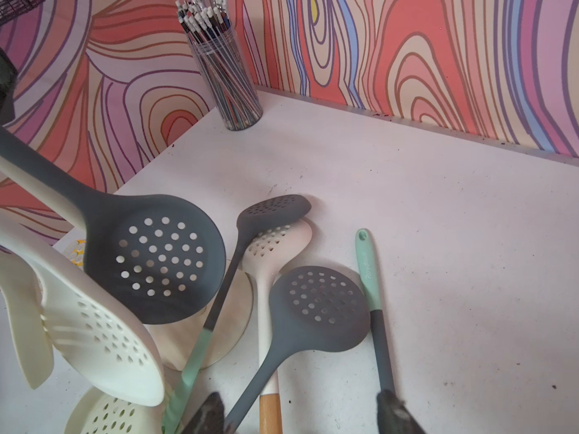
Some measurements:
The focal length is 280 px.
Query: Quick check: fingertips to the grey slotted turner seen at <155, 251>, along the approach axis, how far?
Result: Something like 15 cm.
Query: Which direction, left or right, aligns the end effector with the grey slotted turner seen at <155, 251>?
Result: Left, that's it.
